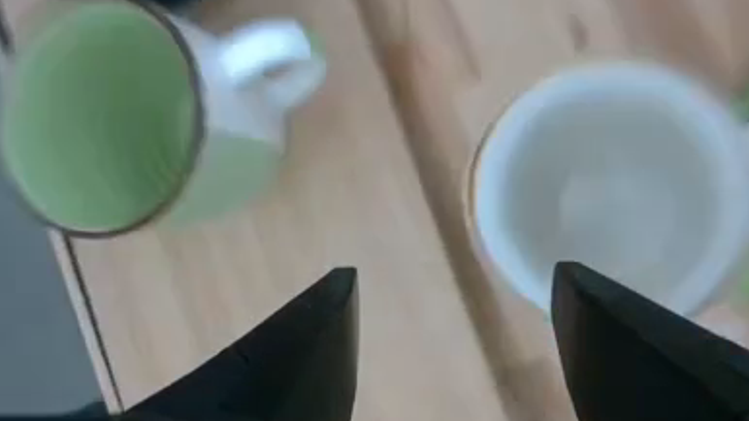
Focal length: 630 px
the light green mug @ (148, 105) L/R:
left
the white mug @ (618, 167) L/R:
right
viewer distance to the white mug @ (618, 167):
8 inches
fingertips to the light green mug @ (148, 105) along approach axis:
6 inches
